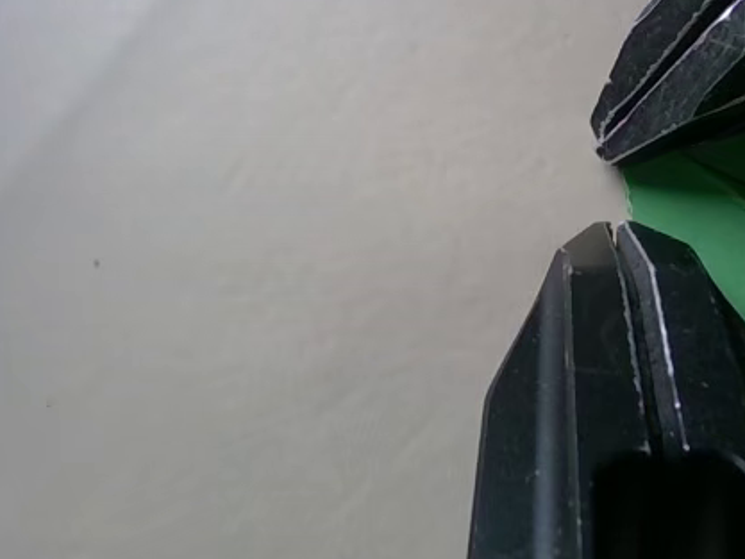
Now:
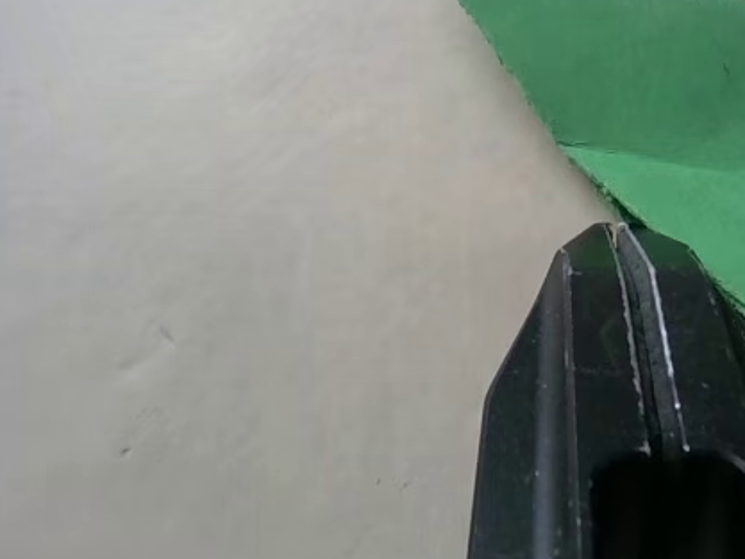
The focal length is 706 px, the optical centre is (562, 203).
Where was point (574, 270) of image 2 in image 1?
on the gripper
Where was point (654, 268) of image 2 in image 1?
on the gripper
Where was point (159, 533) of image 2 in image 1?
out of view
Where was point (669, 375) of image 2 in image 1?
on the gripper
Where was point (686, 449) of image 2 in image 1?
on the gripper
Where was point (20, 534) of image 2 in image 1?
out of view
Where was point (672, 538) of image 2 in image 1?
on the gripper
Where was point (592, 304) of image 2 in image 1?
on the gripper
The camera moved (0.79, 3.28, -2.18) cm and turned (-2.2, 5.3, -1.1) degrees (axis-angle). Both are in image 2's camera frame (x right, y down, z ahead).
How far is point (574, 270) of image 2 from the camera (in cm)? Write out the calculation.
In image 1: it moves with the camera, so can't triangulate
Estimated depth ~ 7.5 cm
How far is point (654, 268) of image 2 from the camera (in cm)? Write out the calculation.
In image 1: it moves with the camera, so can't triangulate
Estimated depth ~ 7.5 cm
